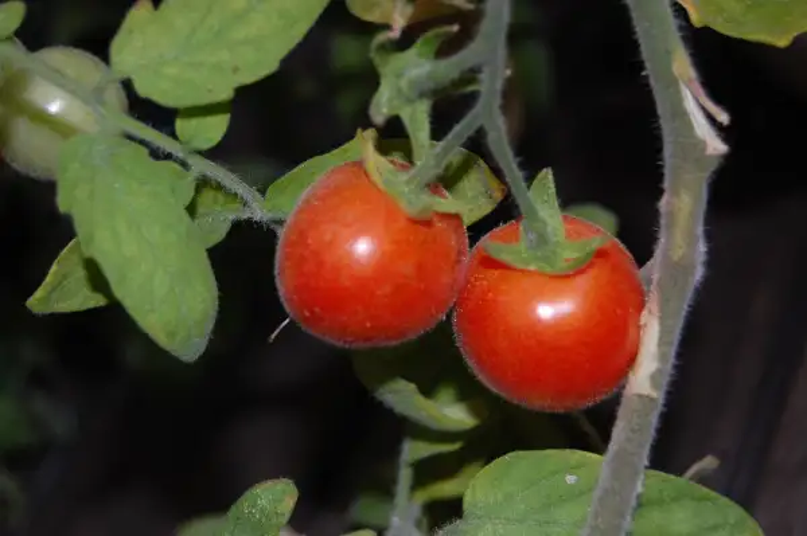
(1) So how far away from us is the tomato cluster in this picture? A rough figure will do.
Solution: 26 cm
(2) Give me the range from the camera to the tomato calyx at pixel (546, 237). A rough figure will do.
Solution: 26 cm
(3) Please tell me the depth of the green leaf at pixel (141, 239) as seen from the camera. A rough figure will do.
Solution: 26 cm
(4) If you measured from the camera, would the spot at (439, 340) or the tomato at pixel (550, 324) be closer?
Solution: the tomato at pixel (550, 324)
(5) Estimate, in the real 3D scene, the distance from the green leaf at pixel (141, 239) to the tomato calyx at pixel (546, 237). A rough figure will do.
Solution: 6 cm
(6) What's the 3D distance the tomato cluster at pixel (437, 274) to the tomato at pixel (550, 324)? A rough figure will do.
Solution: 2 cm
